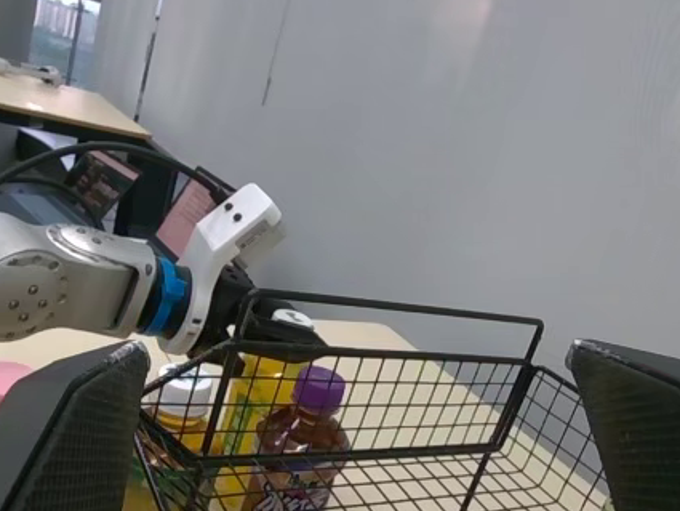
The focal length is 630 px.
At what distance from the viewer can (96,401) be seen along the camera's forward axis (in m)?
0.08

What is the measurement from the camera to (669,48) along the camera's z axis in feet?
2.46

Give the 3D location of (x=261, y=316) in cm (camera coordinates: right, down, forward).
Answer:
(-5.0, 3.9, 39.4)

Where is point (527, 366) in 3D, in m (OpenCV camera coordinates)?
(0.097, 0.058, 0.326)

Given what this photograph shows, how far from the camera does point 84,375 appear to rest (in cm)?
7.5

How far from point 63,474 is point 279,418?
0.29 metres

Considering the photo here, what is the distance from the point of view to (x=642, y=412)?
0.08 meters

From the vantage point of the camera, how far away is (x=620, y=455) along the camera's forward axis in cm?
8.8

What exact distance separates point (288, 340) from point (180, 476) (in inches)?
6.05

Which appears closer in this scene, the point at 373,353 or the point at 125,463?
the point at 125,463

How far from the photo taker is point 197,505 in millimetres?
263

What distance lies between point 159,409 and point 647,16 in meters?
0.77

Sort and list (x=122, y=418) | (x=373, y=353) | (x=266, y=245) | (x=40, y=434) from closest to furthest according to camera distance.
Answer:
1. (x=40, y=434)
2. (x=122, y=418)
3. (x=373, y=353)
4. (x=266, y=245)

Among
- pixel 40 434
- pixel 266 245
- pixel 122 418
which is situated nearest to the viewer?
pixel 40 434

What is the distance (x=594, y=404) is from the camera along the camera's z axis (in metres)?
0.10

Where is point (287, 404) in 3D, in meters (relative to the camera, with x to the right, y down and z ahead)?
(-0.030, 0.085, 0.353)

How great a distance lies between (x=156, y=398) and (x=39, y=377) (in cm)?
17.5

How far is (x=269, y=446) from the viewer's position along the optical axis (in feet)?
1.13

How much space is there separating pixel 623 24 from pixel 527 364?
0.63m

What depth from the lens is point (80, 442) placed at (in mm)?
70

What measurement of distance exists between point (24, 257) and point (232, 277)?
4.94 inches

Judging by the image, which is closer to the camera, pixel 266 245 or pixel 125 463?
pixel 125 463
